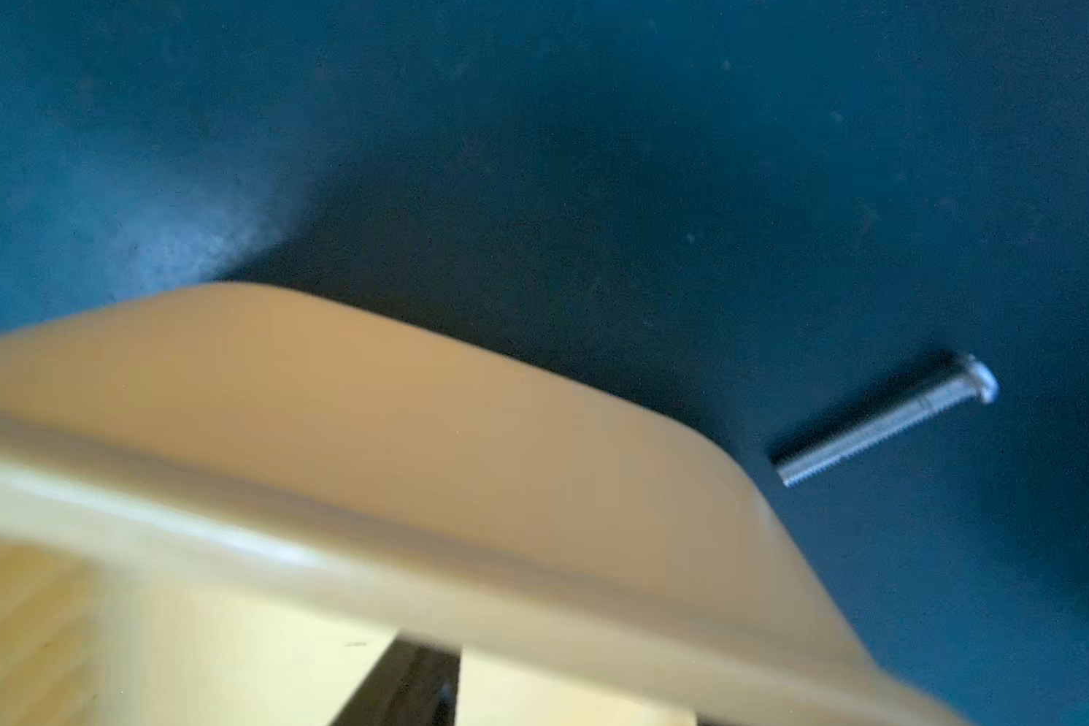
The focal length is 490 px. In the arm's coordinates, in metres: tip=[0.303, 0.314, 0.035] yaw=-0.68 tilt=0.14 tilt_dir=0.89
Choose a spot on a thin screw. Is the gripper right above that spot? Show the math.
Thin screw: pixel (965, 383)
Going straight down, the gripper lands at: (563, 546)
Gap right in the image ~ 0.079 m
Gap up in the image ~ 0.041 m
Image right, in the arm's axes = (cos(yaw), sin(yaw)) = (cos(-0.68), sin(-0.68)) = (0.778, -0.629)
Image up, in the arm's axes = (-sin(yaw), cos(yaw)) = (0.629, 0.778)
Move = gap right * image right + gap up * image up = 0.079 * (0.778, -0.629) + 0.041 * (0.629, 0.778) = (0.087, -0.018) m
New position = tip + move = (0.303, 0.314) + (0.087, -0.018) = (0.390, 0.296) m
Distance to move = sqrt(0.087**2 + (-0.018)**2) = 0.089 m
Lined up (within 0.02 m)? 0.089 >= 0.02, so no
